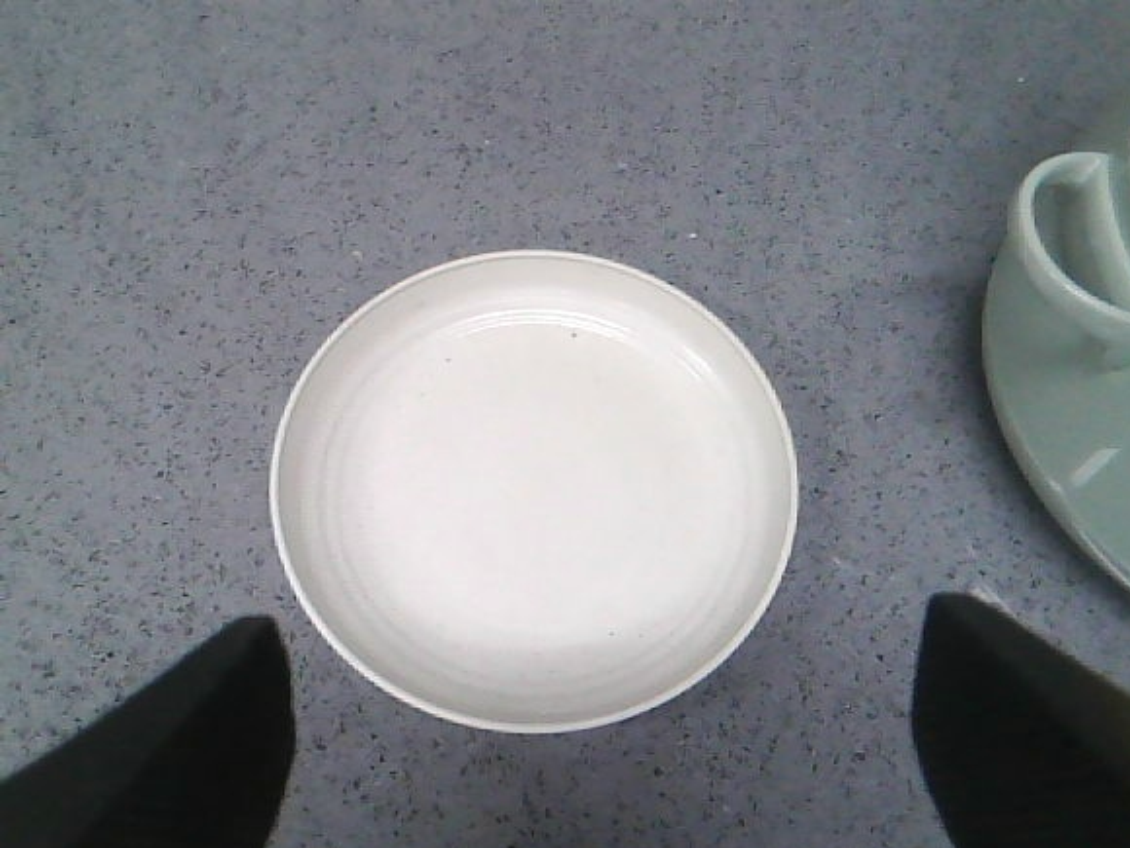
Prompt: Work out how far the white plate is from the camera's viewpoint. No need to be exact. Write numbers in words.
Response: Three hundred seventy-eight millimetres

Prompt: What's the white plate's width? No need to be exact. Write numbers in words.
Response: One hundred ninety-one millimetres

